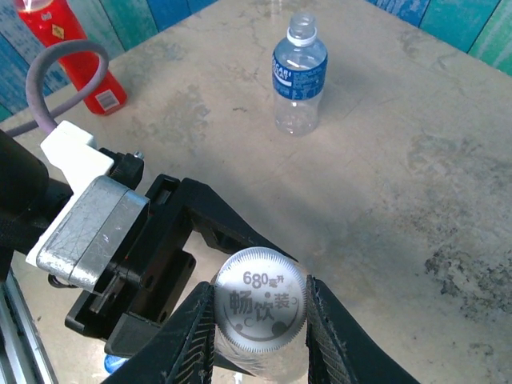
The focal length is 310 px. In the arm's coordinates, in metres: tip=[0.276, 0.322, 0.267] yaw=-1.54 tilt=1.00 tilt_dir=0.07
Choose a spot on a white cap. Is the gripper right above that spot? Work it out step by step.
White cap: pixel (260, 310)
Spot straight below the gripper: (260, 297)
Gap right in the picture ≈ 0.000 m
Gap up in the picture ≈ -0.004 m
Picture right, in the arm's axes = (cos(yaw), sin(yaw)) = (cos(-1.54), sin(-1.54)) = (0.031, -1.000)
Picture up, in the arm's axes = (-sin(yaw), cos(yaw)) = (1.000, 0.031)
Move = gap right × picture right + gap up × picture up = 0.000 × (0.031, -1.000) + (-0.004) × (1.000, 0.031) = (-0.004, 0.000) m
Target = tip + move = (0.276, 0.322) + (-0.004, 0.000) = (0.272, 0.322) m
Length of the move = √((-0.004)² + 0.000²) = 0.004 m
Lined up (within 0.02 m)? 0.004 < 0.02, so yes
